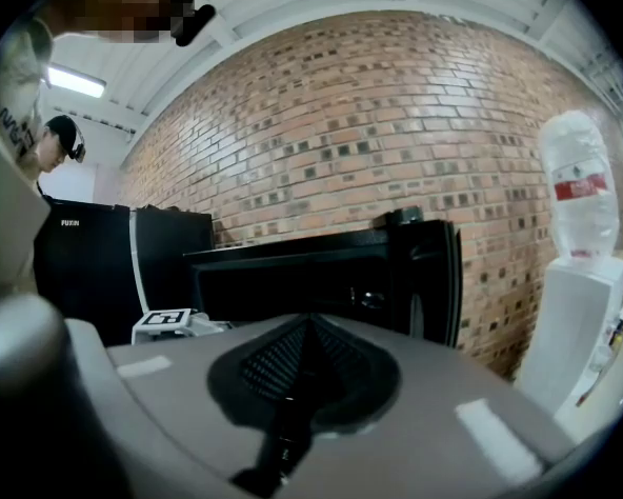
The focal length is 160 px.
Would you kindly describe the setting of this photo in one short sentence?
It is an indoor room with a brick wall and a white ceiling.

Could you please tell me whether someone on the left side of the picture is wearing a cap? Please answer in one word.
Yes

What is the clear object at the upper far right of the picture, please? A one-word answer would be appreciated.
Bottle

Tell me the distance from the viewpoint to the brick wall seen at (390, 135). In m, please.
0.472

